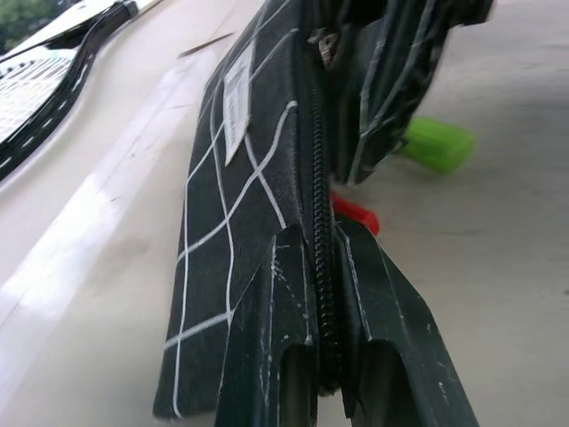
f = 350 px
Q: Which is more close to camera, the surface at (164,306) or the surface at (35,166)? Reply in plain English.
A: It looks like the surface at (164,306) is nearer.
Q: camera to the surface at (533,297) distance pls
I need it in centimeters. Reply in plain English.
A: I'd estimate 13 centimeters.
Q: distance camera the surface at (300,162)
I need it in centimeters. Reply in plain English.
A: The camera is 10 centimeters from the surface at (300,162).
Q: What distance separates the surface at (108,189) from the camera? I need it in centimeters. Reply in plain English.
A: 23 centimeters or so.
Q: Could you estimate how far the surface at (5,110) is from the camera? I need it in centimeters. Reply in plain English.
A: About 33 centimeters.
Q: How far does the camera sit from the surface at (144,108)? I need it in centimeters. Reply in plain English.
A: The surface at (144,108) sits about 29 centimeters away.
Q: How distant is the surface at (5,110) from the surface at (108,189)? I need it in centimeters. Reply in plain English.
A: Somewhere around 20 centimeters.
